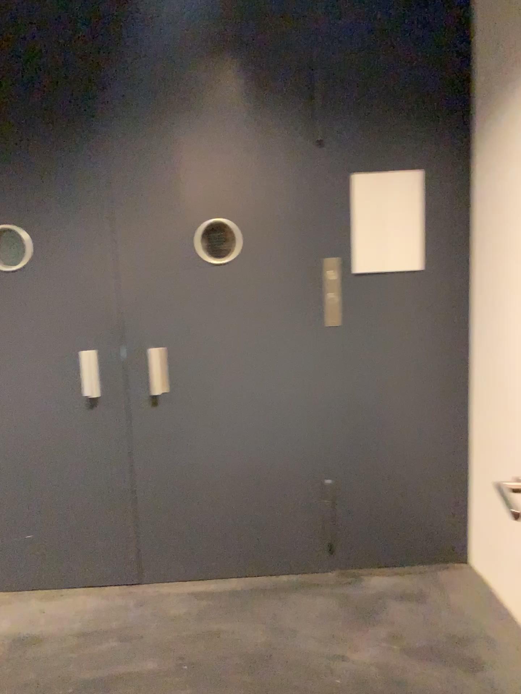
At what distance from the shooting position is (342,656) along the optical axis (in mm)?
2041

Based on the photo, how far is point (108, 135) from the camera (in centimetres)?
224

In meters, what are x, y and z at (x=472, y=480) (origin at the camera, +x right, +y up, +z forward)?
(0.91, -0.59, 2.51)

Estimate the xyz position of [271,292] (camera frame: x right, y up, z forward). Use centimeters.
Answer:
(4, 21, 237)

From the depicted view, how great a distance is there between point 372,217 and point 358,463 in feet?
3.44

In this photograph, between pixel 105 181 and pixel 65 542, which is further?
pixel 65 542

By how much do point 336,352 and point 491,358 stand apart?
0.61 meters

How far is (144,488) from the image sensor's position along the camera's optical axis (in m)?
2.48

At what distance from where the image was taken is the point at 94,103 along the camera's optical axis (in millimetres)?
2209

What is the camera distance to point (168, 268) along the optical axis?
234cm

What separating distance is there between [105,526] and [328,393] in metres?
1.12

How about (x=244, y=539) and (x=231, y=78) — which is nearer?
(x=231, y=78)

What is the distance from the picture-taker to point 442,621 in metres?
2.14

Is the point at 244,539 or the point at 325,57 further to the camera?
the point at 244,539

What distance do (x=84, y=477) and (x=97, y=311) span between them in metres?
0.71

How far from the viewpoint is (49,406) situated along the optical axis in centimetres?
240

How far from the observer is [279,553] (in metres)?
2.56

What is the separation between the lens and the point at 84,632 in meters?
2.26

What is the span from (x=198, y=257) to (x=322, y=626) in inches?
59.4

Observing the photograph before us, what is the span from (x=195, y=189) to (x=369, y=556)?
68.8 inches

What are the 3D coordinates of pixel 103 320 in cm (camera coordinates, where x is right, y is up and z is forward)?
(-64, 10, 235)
